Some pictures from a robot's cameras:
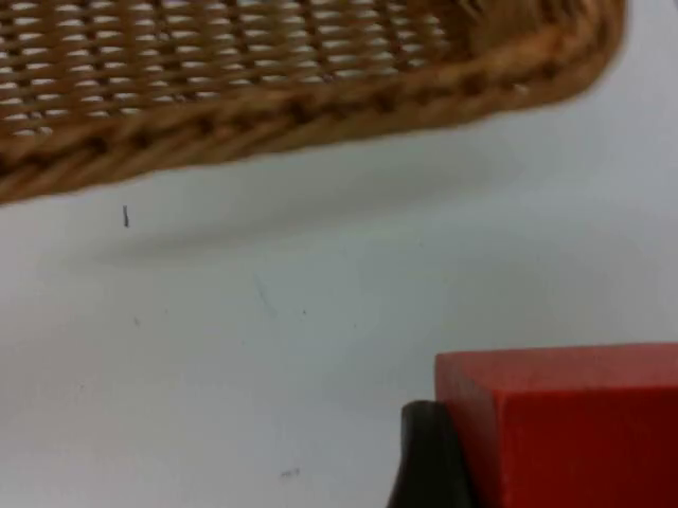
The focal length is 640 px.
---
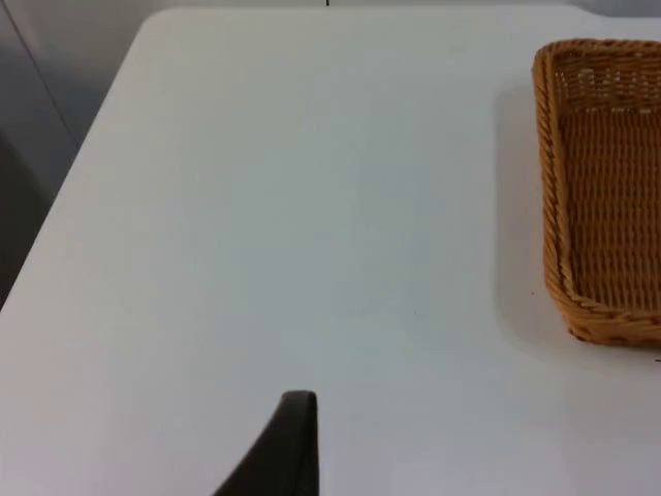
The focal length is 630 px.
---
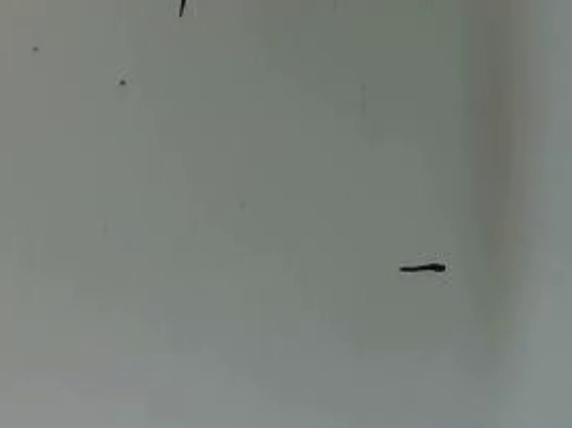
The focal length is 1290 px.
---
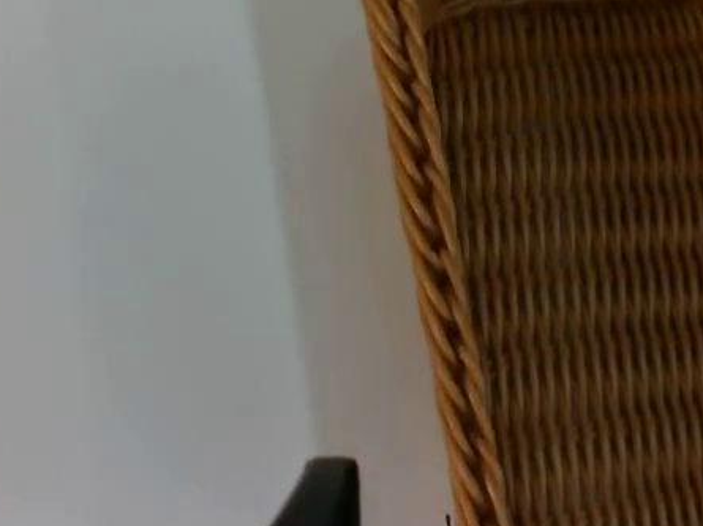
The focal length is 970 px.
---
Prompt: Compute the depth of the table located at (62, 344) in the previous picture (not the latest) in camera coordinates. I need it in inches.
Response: around 12.5 inches

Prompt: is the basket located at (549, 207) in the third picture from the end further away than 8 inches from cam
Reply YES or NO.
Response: YES

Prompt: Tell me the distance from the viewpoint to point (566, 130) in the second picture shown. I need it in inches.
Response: around 22.0 inches

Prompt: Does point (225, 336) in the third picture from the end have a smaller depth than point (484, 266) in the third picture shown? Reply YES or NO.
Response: NO

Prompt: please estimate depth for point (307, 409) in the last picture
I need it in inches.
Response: around 12.0 inches

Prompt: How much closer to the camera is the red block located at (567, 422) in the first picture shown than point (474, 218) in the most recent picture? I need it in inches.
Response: 9.4 inches

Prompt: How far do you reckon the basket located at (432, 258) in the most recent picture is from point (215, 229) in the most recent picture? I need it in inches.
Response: around 3.5 inches

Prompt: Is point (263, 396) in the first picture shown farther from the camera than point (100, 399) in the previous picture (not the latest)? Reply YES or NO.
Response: YES

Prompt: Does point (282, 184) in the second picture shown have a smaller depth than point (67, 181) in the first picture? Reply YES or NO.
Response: NO

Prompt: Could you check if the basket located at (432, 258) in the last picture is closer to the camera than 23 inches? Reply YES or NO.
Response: YES

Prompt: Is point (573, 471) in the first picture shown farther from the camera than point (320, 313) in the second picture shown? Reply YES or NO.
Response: NO

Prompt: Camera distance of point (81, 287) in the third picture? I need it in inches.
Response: around 12.4 inches

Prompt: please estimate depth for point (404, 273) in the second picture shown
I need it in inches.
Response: around 19.4 inches

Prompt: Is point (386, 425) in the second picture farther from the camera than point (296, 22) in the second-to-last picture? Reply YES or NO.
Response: YES

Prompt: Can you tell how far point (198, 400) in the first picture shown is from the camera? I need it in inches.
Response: around 15.2 inches

